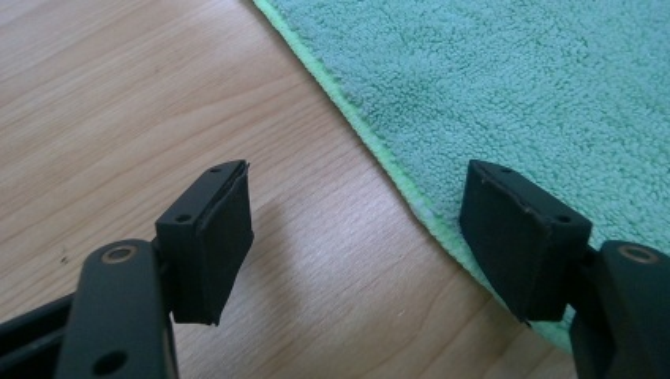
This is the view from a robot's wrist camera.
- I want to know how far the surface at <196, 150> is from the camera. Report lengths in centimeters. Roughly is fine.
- approx. 13cm
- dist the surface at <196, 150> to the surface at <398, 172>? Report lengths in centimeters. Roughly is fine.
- approx. 7cm
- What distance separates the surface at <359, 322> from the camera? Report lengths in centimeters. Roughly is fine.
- approx. 10cm
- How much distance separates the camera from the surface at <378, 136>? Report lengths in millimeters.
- approx. 121mm
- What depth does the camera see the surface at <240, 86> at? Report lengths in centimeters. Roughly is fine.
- approx. 13cm
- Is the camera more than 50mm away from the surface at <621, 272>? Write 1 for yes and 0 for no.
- 1
